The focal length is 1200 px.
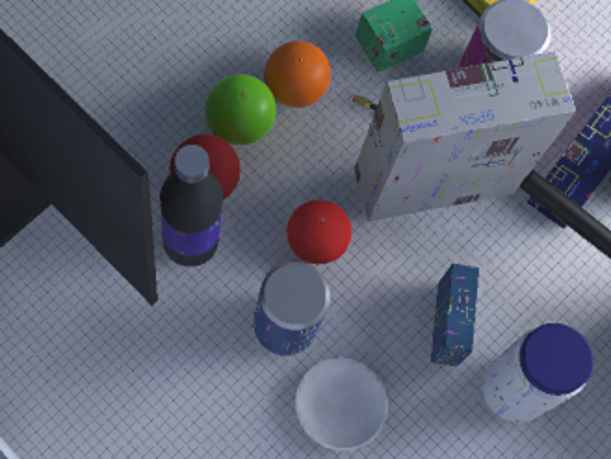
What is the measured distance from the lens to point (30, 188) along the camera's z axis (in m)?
1.262

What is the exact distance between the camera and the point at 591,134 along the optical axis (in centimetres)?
131.4

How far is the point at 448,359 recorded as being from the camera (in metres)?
1.234

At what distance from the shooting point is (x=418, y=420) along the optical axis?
1238mm

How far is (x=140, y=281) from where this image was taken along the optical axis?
110.8cm

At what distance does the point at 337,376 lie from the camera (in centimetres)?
123.8

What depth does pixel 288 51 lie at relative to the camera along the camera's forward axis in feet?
4.205

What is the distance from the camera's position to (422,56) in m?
1.366
